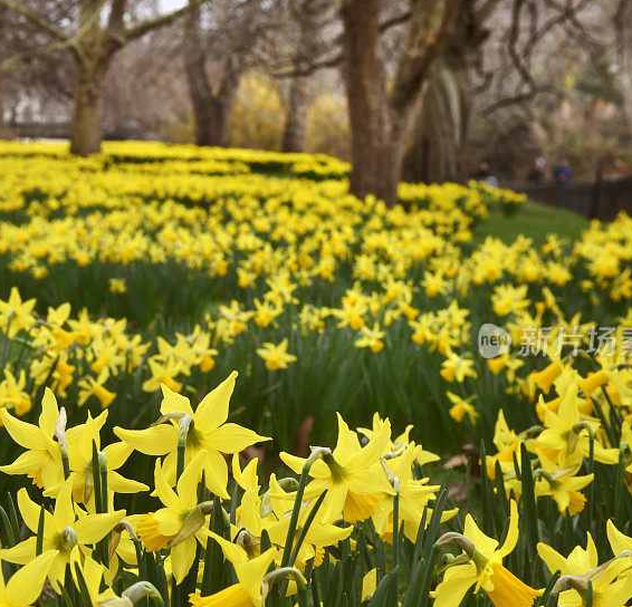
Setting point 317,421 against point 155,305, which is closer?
point 317,421

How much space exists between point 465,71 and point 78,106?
32.5 ft

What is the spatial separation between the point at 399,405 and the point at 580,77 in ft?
110

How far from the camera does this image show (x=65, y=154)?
21.7 metres

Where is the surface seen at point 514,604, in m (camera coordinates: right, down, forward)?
(0.21, 0.32, 0.88)

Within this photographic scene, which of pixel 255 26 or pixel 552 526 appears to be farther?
pixel 255 26

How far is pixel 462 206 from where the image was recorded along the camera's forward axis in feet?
36.3

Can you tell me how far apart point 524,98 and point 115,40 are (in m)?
11.5

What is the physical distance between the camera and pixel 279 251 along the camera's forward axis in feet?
17.2

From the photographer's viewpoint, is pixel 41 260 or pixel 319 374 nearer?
pixel 319 374

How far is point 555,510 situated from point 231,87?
93.7ft

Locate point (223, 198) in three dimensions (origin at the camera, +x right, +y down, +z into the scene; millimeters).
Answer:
(-1103, -1257, 9895)

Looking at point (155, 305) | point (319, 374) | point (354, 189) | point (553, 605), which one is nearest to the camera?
point (553, 605)

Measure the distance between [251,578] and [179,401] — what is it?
0.77 feet

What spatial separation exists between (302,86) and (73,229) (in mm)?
21467

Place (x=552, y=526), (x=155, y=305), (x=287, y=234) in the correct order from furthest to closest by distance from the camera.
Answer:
(x=287, y=234), (x=155, y=305), (x=552, y=526)

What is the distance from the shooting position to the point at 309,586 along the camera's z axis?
3.87 ft

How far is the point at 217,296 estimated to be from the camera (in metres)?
5.41

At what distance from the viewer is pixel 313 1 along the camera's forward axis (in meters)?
14.5

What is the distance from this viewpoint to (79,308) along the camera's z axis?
454 cm

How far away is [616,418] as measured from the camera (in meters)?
1.95

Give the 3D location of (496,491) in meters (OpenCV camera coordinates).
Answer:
(0.34, 0.36, 1.58)

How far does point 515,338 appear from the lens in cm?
303
